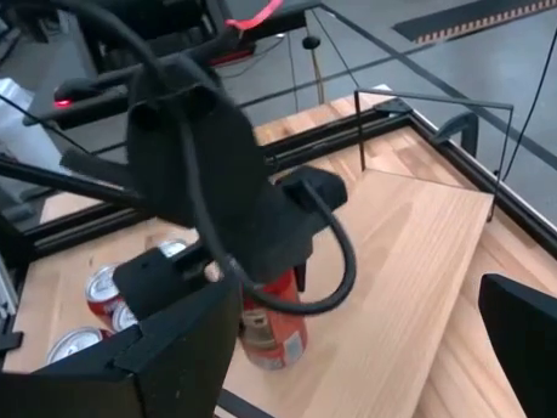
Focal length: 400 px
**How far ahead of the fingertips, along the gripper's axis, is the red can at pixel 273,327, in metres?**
About 0.189 metres along the axis.

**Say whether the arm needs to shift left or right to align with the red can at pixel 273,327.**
Confirmed: left.

